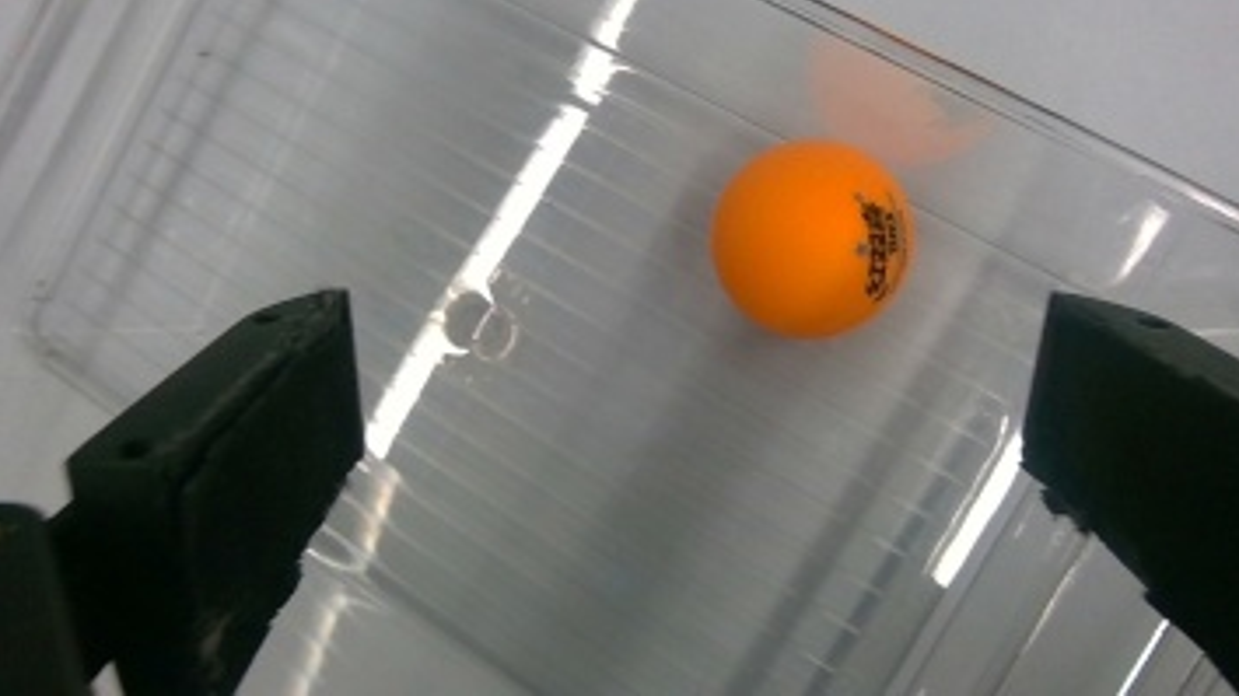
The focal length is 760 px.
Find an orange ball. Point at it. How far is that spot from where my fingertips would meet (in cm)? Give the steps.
Where the fingertips would meet: pixel (695, 319), depth ≈ 11.2 cm
Orange ball: pixel (813, 225), depth ≈ 13.5 cm
Ahead = object depth - fingertip depth = 13.5 - 11.2 = 2.3 cm
Right of the fingertips ≈ 2.3 cm
Down from the fingertips ≈ -1.5 cm
Total distance = sqrt(ahead^2 + right^2 + down^2) = sqrt(2.3^2 + 2.3^2 + (-1.5)^2) = 3.6 cm
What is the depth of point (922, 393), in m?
0.17
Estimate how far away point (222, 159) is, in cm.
20.8
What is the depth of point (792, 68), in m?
0.18
